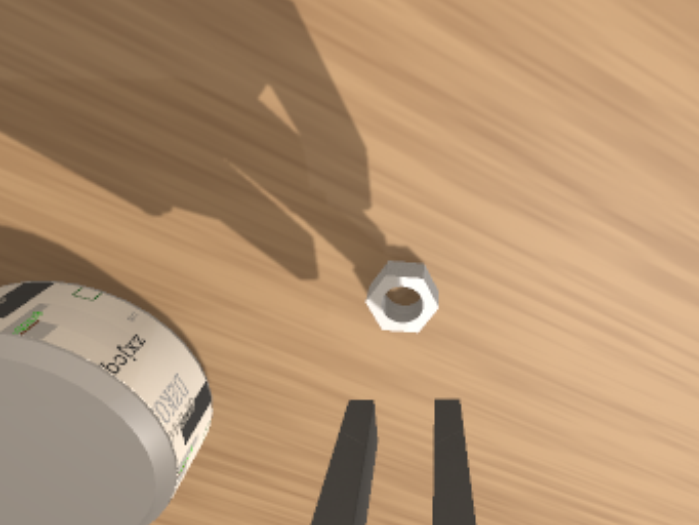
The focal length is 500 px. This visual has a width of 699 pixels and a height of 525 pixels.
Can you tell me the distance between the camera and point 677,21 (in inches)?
4.37

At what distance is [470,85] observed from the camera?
0.13m

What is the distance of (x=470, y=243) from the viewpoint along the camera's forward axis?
0.15 meters

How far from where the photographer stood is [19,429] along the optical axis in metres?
0.16

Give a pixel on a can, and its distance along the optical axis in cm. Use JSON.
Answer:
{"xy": [39, 417], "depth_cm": 15.7}

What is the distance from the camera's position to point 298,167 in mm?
148

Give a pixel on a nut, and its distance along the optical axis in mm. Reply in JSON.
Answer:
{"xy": [396, 312], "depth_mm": 158}

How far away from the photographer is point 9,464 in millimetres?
167
